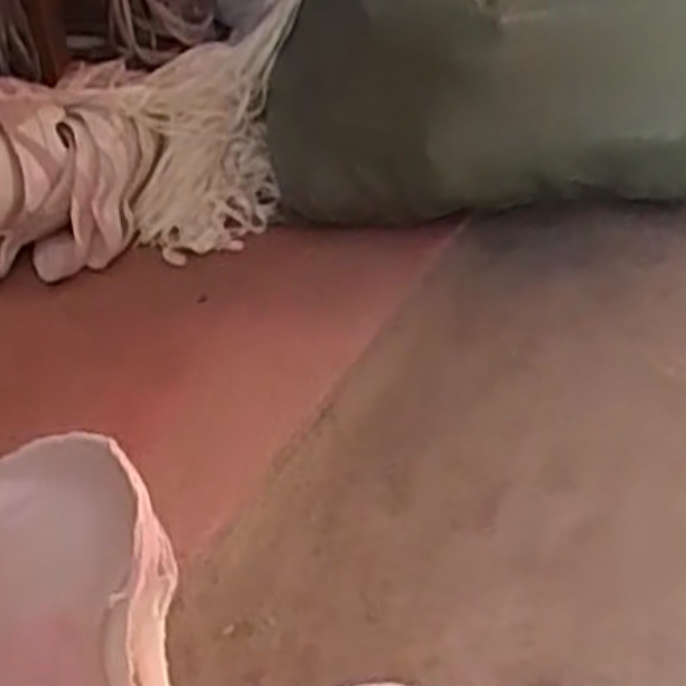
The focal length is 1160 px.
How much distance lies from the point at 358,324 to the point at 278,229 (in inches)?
8.70

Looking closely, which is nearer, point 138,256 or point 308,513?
point 308,513

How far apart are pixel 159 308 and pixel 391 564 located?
0.506 m

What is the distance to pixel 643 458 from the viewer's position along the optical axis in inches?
43.39

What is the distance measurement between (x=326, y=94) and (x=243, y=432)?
0.434 m

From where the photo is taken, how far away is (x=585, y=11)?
131.5 centimetres

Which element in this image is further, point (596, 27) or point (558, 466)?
point (596, 27)

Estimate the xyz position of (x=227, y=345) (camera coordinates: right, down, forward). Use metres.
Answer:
(-0.130, 0.002, 1.313)

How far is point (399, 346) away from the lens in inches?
50.60

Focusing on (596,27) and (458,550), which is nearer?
(458,550)

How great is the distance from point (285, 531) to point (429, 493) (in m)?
0.140

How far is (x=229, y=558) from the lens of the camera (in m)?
1.028

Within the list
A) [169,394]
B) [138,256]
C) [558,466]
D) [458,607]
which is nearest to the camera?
[458,607]

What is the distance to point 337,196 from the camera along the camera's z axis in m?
1.438

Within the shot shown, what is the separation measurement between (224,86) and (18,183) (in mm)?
283

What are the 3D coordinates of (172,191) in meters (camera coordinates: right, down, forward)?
(-0.213, -0.190, 1.445)

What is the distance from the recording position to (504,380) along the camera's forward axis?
122.6 cm

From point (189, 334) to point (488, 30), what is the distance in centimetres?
48.3

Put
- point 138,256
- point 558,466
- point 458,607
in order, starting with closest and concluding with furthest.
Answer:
1. point 458,607
2. point 558,466
3. point 138,256

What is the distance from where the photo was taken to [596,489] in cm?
108.0

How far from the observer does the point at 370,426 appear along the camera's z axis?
1166 mm

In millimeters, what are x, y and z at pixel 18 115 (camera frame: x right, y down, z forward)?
(-384, -270, 1367)

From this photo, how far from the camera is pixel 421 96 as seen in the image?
1342 mm
